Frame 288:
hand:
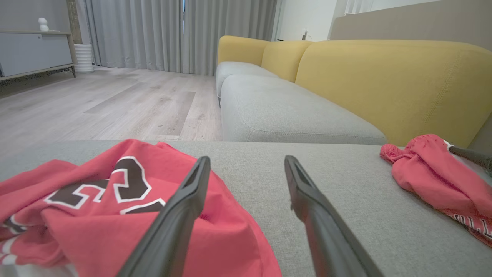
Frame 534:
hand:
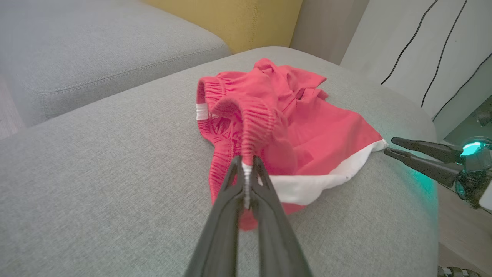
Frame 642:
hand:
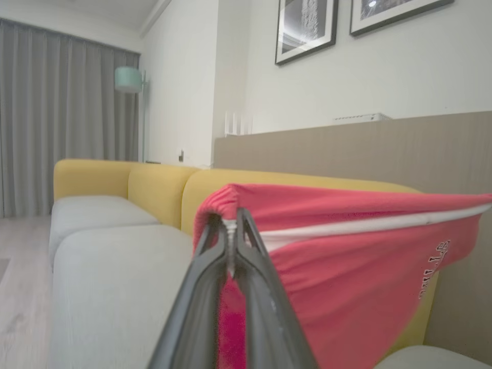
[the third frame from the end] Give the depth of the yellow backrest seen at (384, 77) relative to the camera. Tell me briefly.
Somewhere near 75 centimetres.
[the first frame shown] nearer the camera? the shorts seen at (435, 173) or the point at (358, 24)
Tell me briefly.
The shorts seen at (435, 173), I think.
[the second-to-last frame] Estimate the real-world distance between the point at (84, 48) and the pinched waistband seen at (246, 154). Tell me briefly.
My estimate is 53 centimetres.
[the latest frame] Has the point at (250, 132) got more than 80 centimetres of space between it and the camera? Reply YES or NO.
YES.
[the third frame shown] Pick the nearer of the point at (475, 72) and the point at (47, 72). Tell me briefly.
the point at (475, 72)
